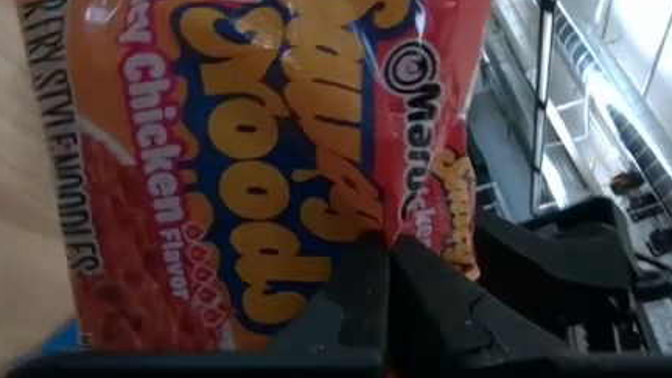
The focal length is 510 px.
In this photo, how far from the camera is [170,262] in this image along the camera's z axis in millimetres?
118

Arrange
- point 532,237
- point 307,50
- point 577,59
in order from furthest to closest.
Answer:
point 577,59, point 532,237, point 307,50

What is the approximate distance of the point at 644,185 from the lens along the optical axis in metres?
3.910

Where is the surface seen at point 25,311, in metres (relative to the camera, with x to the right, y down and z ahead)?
(-0.219, 0.087, 0.360)

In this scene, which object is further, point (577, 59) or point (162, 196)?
point (577, 59)

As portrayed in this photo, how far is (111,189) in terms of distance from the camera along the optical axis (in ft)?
0.380

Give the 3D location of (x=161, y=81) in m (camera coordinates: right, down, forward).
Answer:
(-0.037, -0.023, 0.107)

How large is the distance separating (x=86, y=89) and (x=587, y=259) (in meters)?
0.165

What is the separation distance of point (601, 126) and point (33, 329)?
4.632 meters

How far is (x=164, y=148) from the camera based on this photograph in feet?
0.362

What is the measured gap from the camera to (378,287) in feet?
0.252

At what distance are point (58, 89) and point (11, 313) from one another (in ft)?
0.999

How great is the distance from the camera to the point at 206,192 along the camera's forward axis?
0.367 ft

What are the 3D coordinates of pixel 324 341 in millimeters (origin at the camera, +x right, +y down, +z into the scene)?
(-1, 18, 61)

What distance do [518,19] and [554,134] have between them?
1171 millimetres

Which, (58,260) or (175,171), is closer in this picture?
(175,171)

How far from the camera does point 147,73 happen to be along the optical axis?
107 millimetres

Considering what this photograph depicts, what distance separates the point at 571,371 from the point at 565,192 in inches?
205.96

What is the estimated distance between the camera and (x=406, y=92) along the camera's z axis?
10.1 cm

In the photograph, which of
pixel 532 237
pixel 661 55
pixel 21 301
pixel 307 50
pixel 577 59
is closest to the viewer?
pixel 307 50

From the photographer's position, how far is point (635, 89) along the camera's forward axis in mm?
3830

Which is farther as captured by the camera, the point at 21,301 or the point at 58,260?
the point at 58,260

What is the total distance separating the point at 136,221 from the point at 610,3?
4.634m
